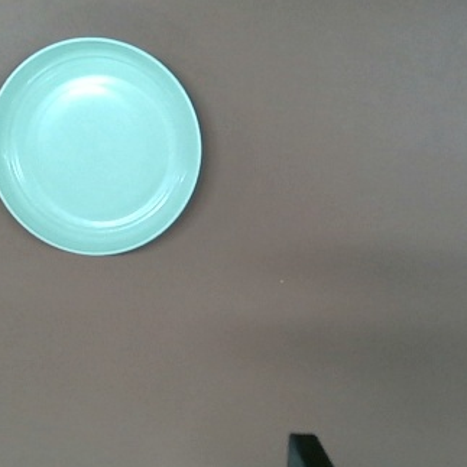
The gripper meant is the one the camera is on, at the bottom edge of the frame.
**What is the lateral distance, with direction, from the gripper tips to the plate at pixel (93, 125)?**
It comes to 5.4 cm to the left.

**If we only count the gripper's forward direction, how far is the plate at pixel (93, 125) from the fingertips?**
38.7 cm.

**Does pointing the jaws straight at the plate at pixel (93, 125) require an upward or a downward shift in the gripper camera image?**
It's up.

